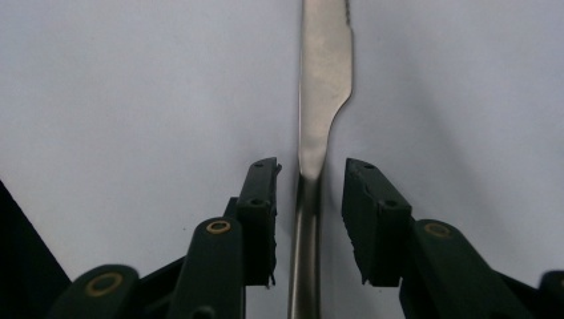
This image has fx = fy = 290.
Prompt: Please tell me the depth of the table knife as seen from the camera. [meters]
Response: 0.114 meters

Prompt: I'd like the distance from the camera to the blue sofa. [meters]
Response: no blue sofa in view

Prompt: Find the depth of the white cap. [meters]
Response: not visible

